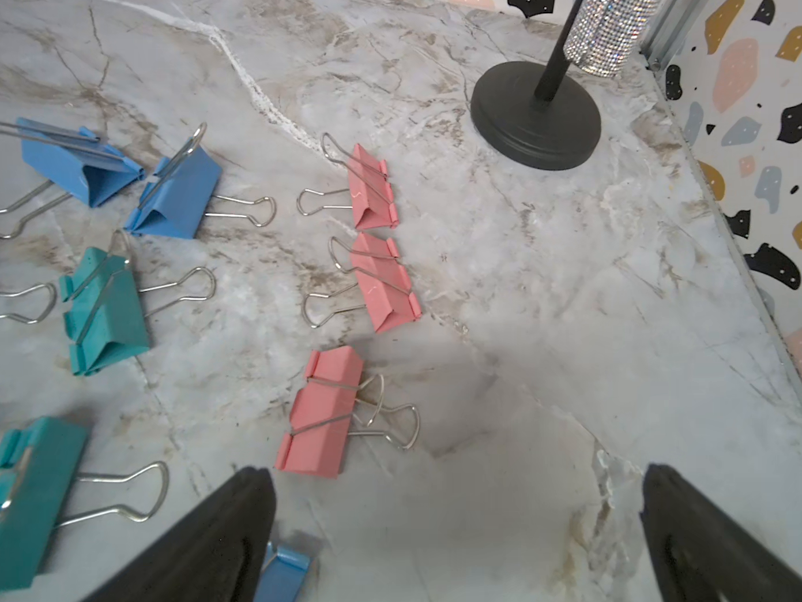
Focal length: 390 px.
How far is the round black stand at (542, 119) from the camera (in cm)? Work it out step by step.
True size ≈ 10.7 cm
Endpoints: (474, 87), (596, 144)
Size in pixels = sqrt((596 - 474)^2 + (144 - 87)^2) = 135 px
Depth = focal length * true size / size in pixels = 390 * 10.7 / 135 = 30.9 cm
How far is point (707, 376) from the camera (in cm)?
24.0
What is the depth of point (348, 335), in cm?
20.9
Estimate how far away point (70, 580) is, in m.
0.142
